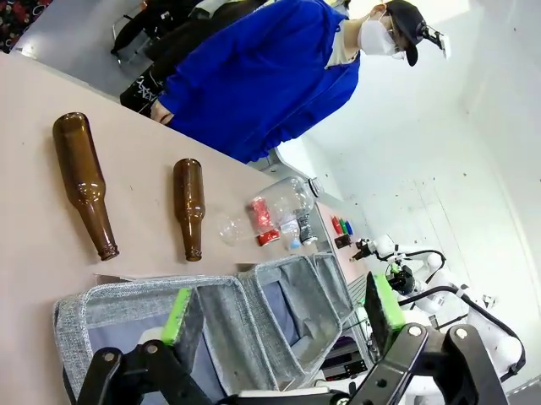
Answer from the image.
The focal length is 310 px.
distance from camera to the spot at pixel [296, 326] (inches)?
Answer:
29.0
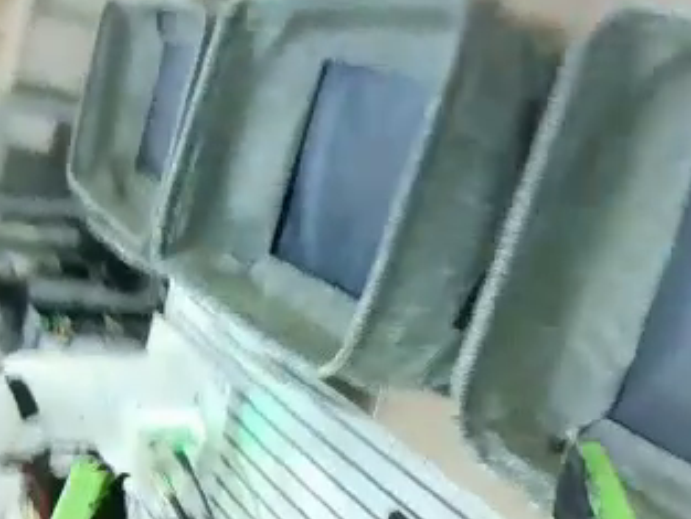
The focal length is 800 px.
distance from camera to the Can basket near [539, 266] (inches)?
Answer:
15.1
